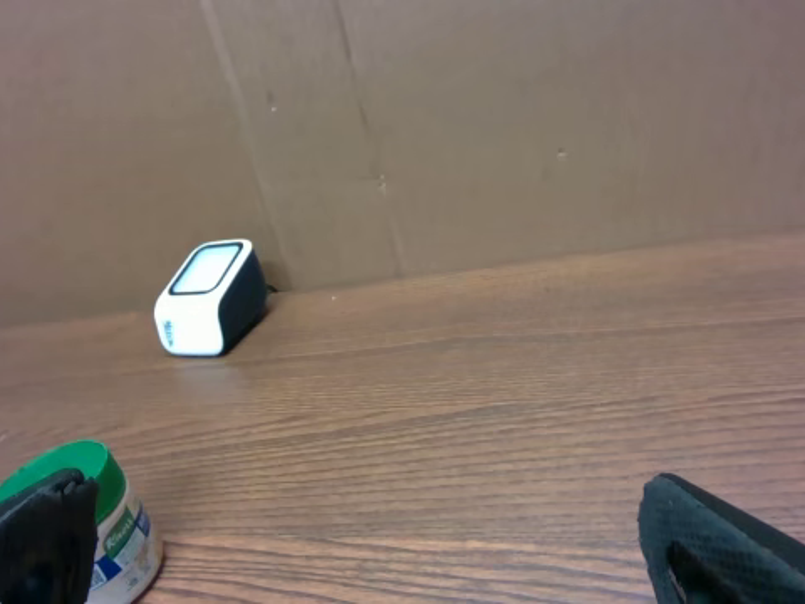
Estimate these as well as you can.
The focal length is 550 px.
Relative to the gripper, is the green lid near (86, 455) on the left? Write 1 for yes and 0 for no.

1

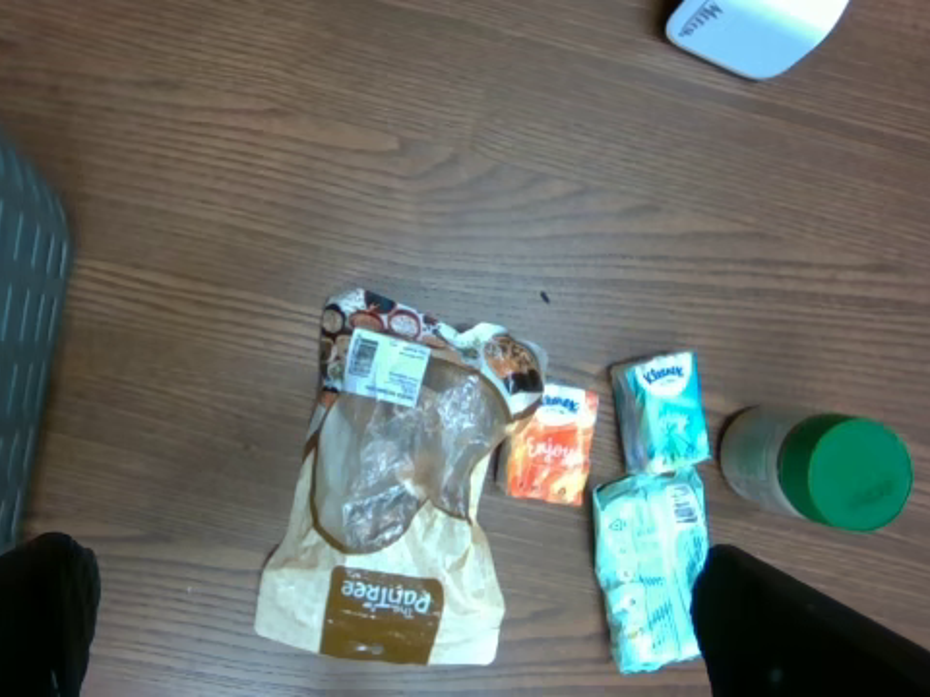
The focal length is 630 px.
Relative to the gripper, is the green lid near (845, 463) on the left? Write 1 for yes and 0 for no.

0

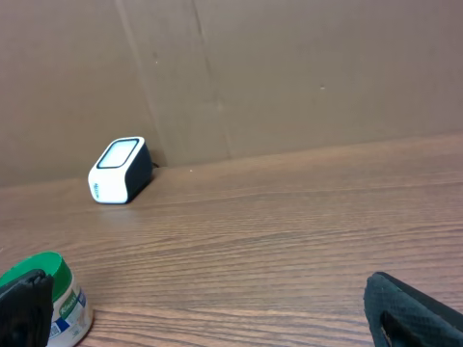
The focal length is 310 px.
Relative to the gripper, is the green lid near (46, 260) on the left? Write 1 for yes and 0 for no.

1

